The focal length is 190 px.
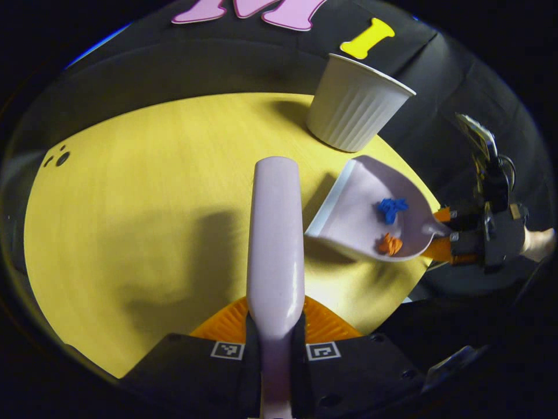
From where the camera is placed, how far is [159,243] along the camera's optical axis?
0.17 metres

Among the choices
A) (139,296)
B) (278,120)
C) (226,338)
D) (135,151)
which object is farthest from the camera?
(278,120)

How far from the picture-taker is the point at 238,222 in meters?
0.21

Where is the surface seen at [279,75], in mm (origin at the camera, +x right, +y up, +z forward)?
(5, 405, 376)

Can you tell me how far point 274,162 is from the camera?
14.6 centimetres

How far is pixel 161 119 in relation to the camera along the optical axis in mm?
258

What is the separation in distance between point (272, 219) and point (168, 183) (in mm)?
166

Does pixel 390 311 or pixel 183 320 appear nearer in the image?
pixel 183 320

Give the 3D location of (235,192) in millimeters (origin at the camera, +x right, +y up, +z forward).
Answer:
(-54, 24, 228)

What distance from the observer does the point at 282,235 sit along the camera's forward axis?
0.382 ft

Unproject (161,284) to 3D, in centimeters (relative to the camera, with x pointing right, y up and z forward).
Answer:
(-12.6, -9.2, 15.6)

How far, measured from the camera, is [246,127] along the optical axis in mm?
299

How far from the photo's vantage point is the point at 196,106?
0.985ft

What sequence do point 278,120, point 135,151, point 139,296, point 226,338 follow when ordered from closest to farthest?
1. point 226,338
2. point 139,296
3. point 135,151
4. point 278,120

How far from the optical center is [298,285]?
104mm

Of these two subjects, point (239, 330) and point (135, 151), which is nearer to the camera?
point (239, 330)

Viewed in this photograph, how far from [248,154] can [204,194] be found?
0.328ft

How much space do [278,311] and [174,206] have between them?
177mm

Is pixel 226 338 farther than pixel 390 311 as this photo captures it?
No

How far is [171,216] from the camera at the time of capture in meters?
0.19

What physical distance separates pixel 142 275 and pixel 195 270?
2.57 inches

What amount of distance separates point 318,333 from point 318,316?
0.02 meters

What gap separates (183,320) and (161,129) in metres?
0.32
